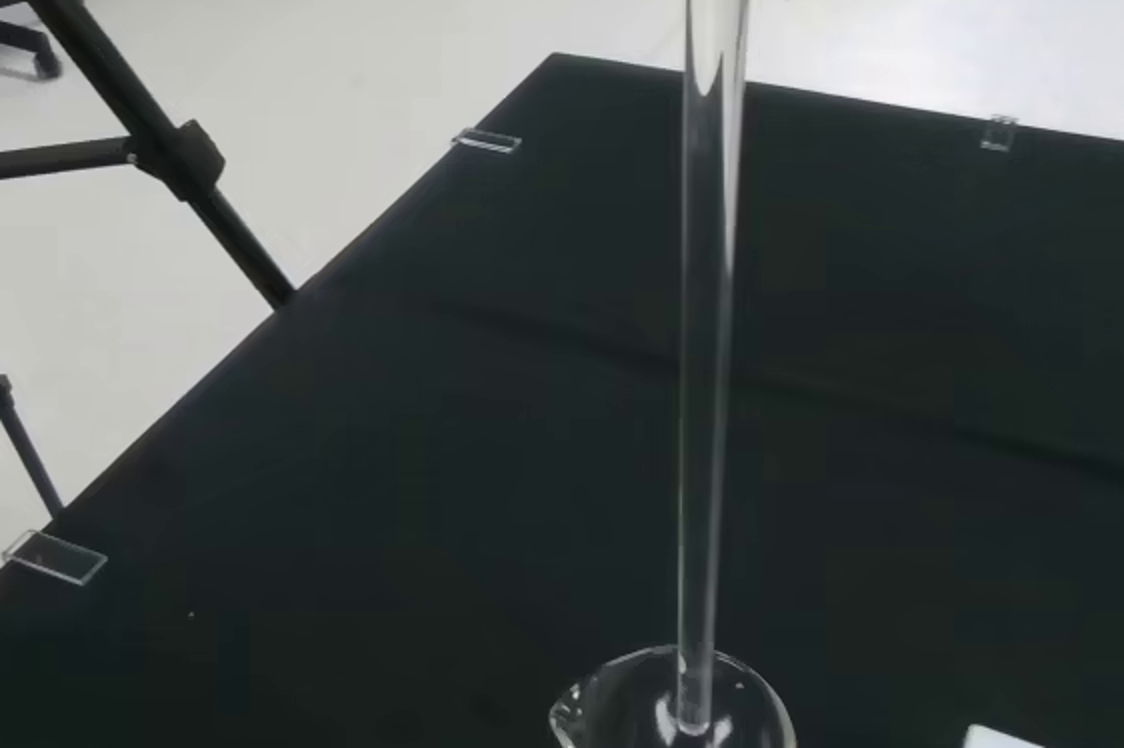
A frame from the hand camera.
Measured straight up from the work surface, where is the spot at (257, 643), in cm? Its height is 0.0 cm.
